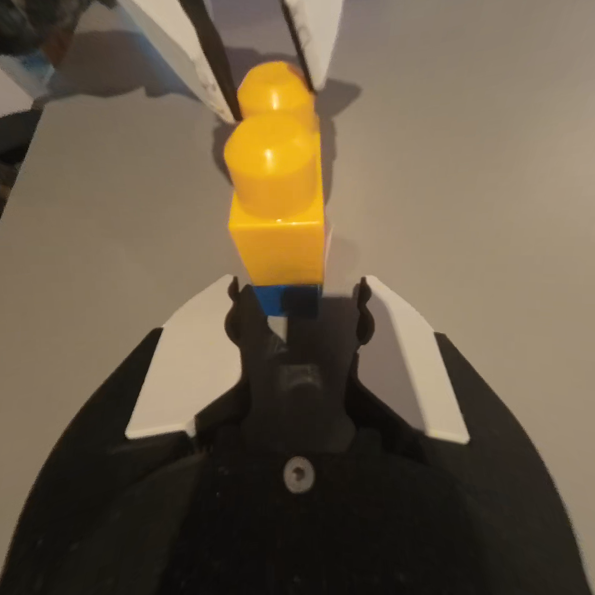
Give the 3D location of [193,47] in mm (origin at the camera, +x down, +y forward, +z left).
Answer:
(-73, 76, 30)

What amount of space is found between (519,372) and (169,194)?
0.264m

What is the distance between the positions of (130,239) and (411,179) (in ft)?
0.706

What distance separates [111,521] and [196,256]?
0.543 feet

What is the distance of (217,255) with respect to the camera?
0.611 feet

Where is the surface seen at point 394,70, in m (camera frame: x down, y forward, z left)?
(-0.194, 0.218, -0.083)

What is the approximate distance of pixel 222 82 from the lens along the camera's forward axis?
0.084 m

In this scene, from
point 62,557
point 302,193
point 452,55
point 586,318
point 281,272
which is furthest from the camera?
point 452,55

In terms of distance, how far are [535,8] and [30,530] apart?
0.416 m

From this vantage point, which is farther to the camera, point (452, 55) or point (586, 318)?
point (452, 55)

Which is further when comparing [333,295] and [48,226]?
[48,226]

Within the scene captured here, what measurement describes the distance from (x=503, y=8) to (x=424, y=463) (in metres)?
0.366

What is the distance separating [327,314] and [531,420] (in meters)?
0.113

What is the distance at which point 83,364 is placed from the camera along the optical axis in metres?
0.174

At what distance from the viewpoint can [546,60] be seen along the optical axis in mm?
196

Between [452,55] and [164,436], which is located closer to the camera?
[164,436]

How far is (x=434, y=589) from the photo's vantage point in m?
0.037

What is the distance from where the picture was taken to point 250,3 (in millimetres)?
286

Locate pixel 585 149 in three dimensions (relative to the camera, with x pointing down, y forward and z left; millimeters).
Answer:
(-98, 167, -189)

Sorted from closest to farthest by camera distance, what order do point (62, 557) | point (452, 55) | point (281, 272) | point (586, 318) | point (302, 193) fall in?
point (62, 557), point (302, 193), point (281, 272), point (586, 318), point (452, 55)

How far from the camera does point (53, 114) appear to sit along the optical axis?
0.275 metres

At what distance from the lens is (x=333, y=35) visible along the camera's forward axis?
7.6 cm

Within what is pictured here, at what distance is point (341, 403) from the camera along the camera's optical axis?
14.2 centimetres
